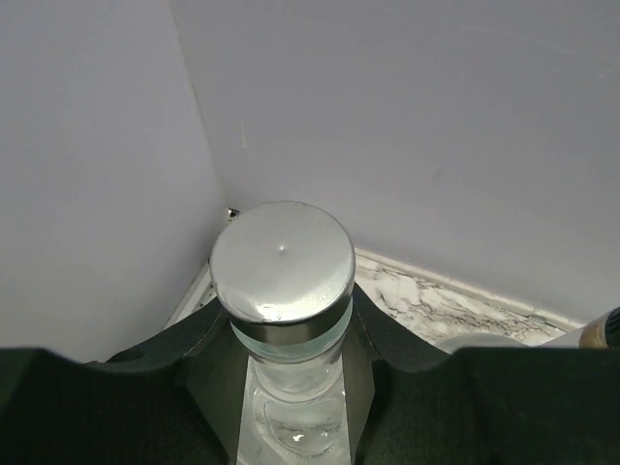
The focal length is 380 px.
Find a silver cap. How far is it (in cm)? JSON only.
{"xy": [283, 261], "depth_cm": 8.4}
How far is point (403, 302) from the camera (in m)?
0.375
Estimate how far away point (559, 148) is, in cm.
24.3
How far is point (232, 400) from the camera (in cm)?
10.5
